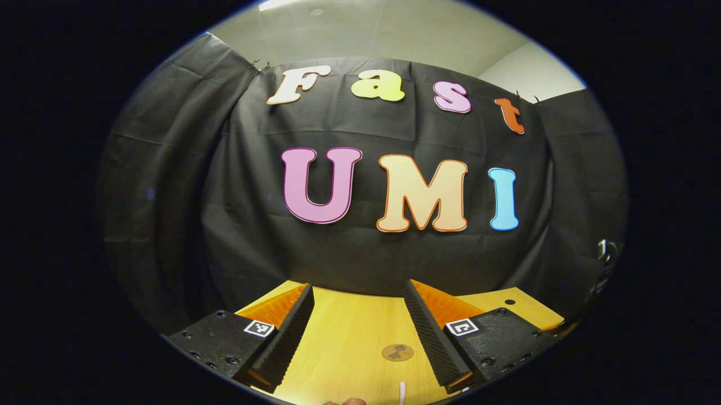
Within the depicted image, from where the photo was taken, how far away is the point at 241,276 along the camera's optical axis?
2.045 ft

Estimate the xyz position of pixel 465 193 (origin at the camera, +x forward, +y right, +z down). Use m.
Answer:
(0.596, 0.395, -0.050)

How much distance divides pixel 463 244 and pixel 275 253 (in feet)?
2.485

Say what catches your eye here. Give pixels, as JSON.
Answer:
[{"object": "coaster", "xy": [397, 352]}, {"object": "black cloth wall", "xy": [169, 185]}]

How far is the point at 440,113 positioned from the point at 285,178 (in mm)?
714

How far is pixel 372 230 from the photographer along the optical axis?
640 millimetres

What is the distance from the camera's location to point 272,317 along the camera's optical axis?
0.259 ft

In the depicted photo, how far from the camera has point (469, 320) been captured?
0.063 m

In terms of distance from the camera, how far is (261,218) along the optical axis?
65.2 centimetres

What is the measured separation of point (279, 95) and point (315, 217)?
70.1 centimetres

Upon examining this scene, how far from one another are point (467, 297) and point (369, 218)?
1.945 feet

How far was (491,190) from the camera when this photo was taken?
576mm

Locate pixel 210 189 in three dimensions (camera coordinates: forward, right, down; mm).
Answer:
(603, -679, -81)

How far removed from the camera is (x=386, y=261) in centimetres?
64.2

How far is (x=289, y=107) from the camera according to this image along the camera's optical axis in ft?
2.148
